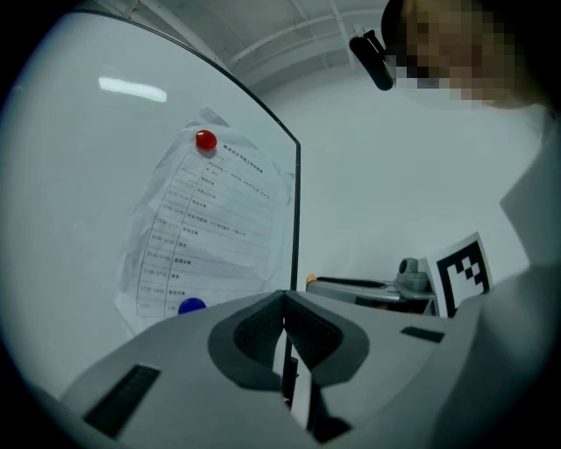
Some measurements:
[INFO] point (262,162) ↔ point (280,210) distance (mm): 95
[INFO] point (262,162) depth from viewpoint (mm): 226
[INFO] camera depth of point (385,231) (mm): 351
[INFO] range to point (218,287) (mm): 135
